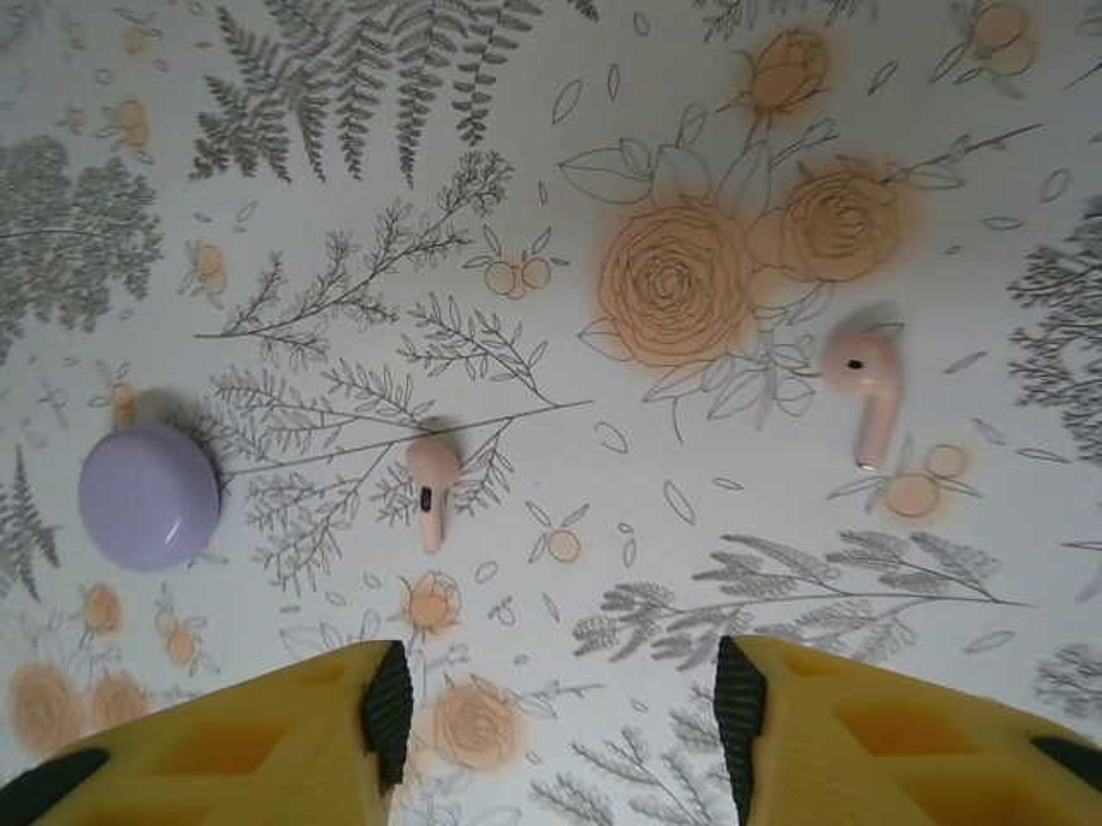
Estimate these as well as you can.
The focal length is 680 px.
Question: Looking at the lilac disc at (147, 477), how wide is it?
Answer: I'd say 47 millimeters.

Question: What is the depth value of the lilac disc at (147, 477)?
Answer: The lilac disc at (147, 477) sits about 211 millimeters away.

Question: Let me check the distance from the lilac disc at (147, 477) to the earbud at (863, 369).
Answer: My estimate is 210 millimeters.

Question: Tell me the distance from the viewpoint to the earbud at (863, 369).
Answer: Around 152 millimeters.

